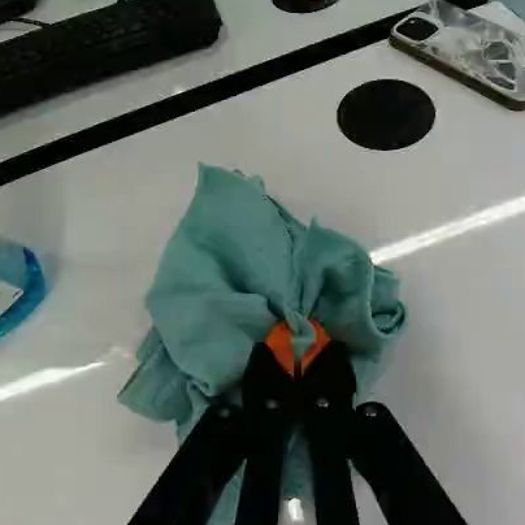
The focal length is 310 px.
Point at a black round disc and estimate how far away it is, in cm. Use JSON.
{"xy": [385, 115], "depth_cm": 29.2}
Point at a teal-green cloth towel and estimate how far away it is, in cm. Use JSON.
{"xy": [244, 268], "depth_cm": 15.1}
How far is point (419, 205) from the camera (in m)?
0.255
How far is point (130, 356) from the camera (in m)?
0.232
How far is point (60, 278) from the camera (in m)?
0.266
